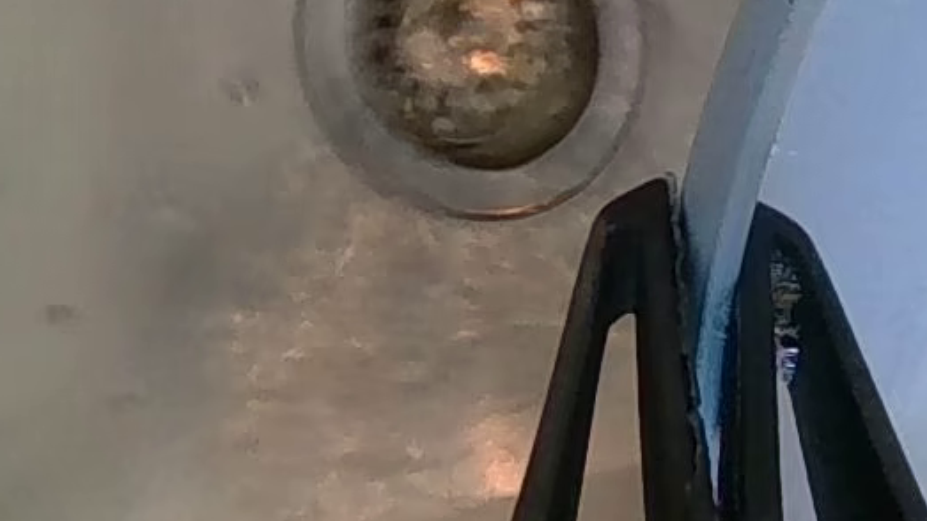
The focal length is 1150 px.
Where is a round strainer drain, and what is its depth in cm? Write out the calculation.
Position in the image: (465, 11)
Endpoints: (298, 38), (638, 38)
Apparent size = 638 − 298 = 340 px
True size ≈ 10.7 cm
Depth = focal length × true size / apparent size = 1150 × 10.7 / 340 = 36.2 cm
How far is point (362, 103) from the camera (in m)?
0.342
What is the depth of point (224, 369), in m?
0.338
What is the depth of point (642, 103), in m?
0.374
